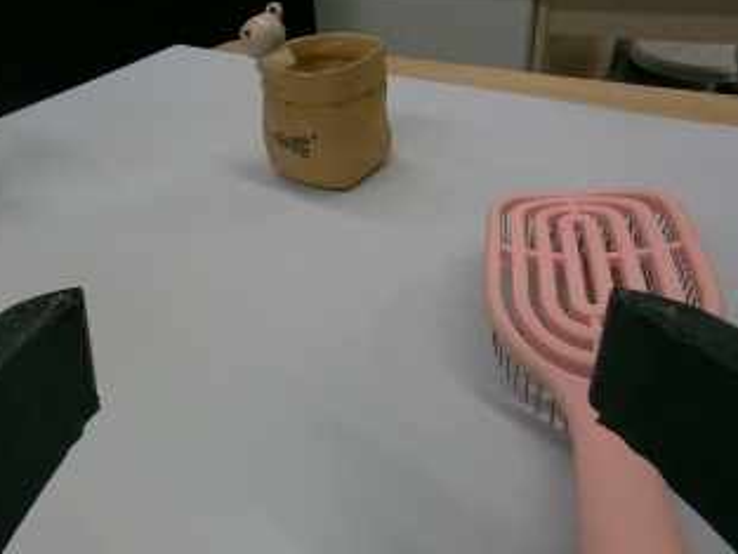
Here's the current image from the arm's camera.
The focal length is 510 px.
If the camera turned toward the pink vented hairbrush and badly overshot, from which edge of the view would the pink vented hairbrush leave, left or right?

left

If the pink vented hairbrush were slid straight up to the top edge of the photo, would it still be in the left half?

no

